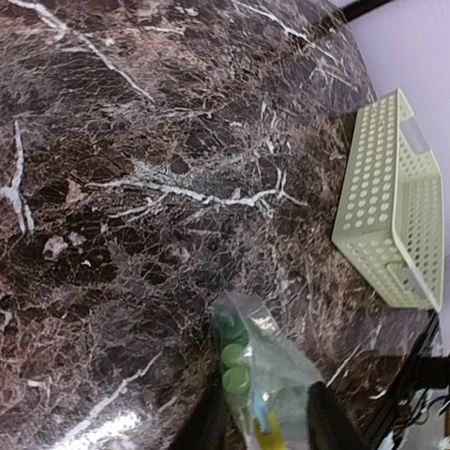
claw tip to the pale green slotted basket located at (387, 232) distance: 25.3 centimetres
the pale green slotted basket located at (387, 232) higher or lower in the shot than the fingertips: higher
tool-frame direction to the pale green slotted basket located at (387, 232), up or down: down
